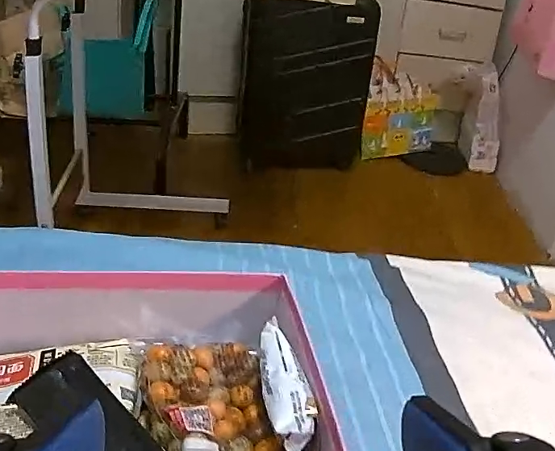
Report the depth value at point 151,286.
0.44 m
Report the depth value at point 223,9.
1.68 m
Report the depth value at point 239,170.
1.74 m
